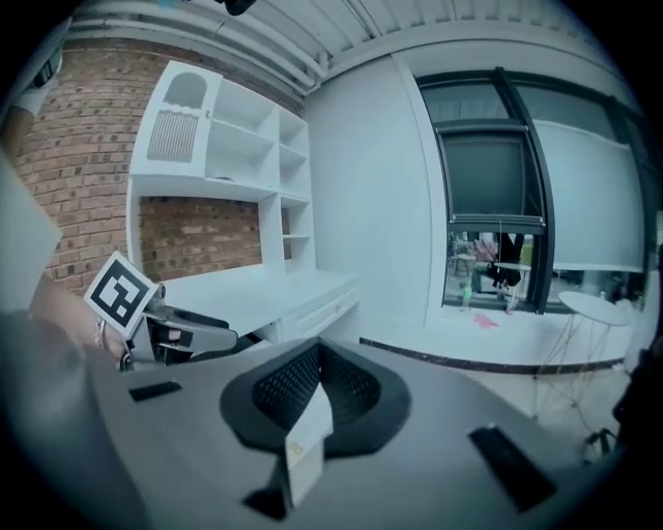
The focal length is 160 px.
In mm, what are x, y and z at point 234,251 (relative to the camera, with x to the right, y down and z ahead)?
(-583, -87, 914)

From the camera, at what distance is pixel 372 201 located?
105.9cm

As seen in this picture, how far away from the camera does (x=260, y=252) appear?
1068mm

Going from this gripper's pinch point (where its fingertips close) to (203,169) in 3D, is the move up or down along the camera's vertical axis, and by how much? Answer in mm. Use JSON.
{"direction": "up", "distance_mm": 438}

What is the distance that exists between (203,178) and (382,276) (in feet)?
3.891

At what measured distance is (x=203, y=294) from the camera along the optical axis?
1.940 ft

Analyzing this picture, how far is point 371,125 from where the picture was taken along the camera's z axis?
0.940 metres

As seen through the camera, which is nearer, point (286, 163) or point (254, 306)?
point (254, 306)

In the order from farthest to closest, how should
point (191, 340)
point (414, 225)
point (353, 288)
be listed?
point (414, 225)
point (353, 288)
point (191, 340)

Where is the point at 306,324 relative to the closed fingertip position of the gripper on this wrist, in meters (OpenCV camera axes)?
(-0.065, 0.162, 0.431)

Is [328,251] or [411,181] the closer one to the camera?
[411,181]

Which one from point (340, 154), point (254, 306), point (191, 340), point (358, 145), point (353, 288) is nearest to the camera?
point (191, 340)

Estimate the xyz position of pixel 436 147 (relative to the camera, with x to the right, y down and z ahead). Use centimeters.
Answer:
(71.6, -76.2, 75.0)

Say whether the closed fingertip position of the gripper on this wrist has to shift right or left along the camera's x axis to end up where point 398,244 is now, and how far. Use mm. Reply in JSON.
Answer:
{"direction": "right", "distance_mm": 502}

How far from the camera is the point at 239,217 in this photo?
92.0cm

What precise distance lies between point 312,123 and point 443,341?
85.17 inches

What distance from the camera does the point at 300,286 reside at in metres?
0.726

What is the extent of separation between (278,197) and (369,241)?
0.692 meters

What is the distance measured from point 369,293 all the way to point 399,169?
0.933 m

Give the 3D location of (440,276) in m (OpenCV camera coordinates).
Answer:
(0.745, 0.080, 0.886)

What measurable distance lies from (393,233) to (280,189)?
778mm

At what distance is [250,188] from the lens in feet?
2.306

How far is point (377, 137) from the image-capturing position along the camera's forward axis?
0.940 m

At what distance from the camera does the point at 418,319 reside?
100.4cm

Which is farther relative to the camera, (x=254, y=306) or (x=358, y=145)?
(x=358, y=145)

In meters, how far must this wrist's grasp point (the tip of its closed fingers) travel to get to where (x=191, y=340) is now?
0.165

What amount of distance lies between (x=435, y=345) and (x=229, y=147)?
1880 mm
